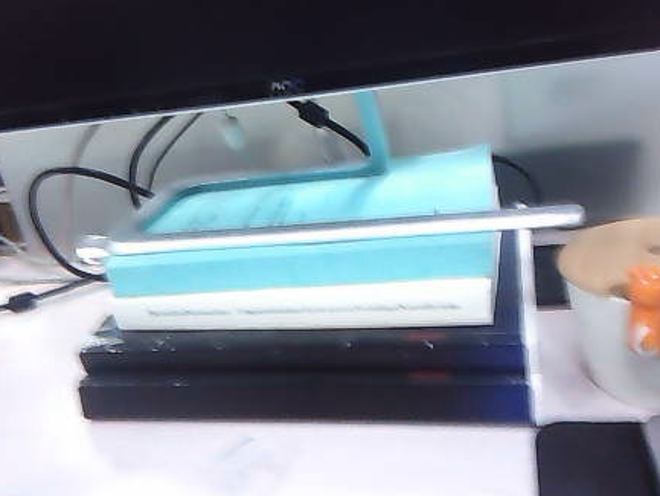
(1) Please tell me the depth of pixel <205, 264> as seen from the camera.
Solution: Approx. 45cm
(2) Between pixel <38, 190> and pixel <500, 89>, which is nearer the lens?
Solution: Pixel <500, 89>
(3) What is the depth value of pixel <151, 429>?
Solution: Approx. 45cm
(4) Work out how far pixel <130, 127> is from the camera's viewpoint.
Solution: Approx. 66cm
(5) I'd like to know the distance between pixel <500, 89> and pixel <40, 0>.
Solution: Approx. 36cm
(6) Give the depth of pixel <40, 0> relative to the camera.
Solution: Approx. 45cm
